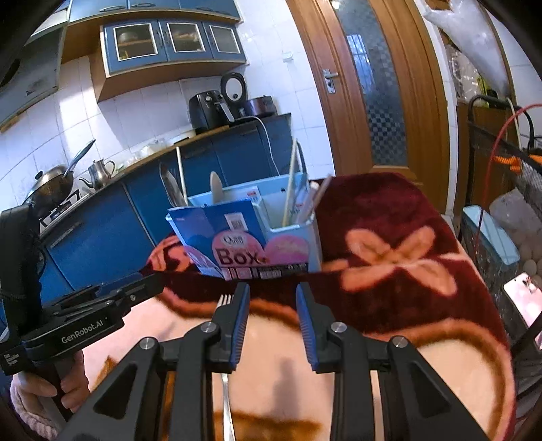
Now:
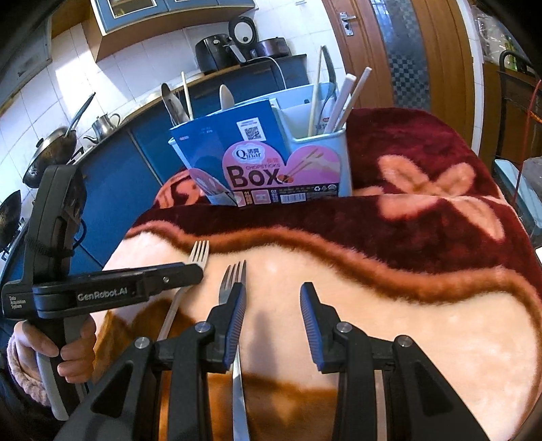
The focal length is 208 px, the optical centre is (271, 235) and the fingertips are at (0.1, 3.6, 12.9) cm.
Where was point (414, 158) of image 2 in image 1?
[379, 230]
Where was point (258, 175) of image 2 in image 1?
[242, 257]
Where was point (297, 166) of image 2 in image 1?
[273, 250]
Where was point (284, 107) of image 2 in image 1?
[264, 194]
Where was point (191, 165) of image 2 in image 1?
[185, 241]
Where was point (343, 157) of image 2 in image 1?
[311, 243]
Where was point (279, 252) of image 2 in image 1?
[259, 320]
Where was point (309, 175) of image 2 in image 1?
[283, 258]
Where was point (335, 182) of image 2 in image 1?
[305, 261]
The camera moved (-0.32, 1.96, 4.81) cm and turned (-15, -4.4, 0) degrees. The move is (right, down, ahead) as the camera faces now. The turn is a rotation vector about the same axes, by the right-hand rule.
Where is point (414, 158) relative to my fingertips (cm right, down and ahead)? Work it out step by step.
In image 1: (379, 230)
Lens distortion: too large to triangulate
Estimated depth ≈ 20.4 cm
Right of the camera ≈ 18.1 cm
Down from the camera ≈ -9.7 cm
From the fingertips = (right, down, depth) - fingertips = (18.1, -9.7, 20.4) - (0.1, 3.6, 12.9) = (18.0, -13.3, 7.5) cm
Is that point where the fingertips would close? no
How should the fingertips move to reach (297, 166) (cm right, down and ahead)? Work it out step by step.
In image 1: (273, 250)
Lens distortion: too large to triangulate
Estimated depth ≈ 18.4 cm
Right of the camera ≈ 2.4 cm
Down from the camera ≈ -6.4 cm
From the fingertips = (right, down, depth) - fingertips = (2.4, -6.4, 18.4) - (0.1, 3.6, 12.9) = (2.3, -10.0, 5.5) cm
Is that point where the fingertips would close? no
